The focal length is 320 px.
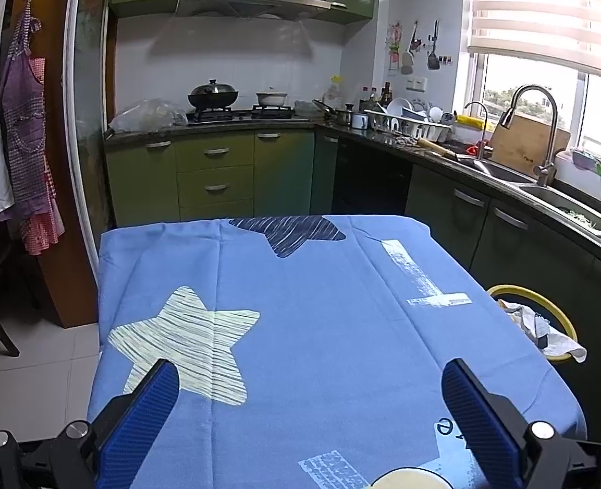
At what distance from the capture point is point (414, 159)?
3.984 feet

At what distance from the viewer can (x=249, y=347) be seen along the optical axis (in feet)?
1.198

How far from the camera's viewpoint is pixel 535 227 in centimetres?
76.8

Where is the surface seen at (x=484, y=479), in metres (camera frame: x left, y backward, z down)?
(-0.176, -0.206, 0.219)

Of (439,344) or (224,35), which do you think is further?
(224,35)

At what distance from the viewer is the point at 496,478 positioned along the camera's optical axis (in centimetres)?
5.6

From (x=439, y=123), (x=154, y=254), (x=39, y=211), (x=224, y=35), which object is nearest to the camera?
(x=154, y=254)

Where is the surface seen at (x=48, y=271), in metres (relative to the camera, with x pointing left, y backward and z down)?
(1.140, -1.118, 0.091)

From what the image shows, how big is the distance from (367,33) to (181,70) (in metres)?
1.343

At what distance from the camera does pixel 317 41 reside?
2.166m

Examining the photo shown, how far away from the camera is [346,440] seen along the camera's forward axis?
0.259 m

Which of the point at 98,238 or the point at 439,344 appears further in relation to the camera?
the point at 98,238

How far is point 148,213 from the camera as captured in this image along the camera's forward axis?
5.706 feet

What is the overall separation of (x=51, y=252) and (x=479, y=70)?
239.8cm

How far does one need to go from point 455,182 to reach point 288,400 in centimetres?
101.0

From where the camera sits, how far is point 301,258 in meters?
0.556

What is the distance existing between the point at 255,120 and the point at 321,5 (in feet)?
2.918

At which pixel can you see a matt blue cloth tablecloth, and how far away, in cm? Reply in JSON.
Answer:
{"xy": [312, 349], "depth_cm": 36.8}
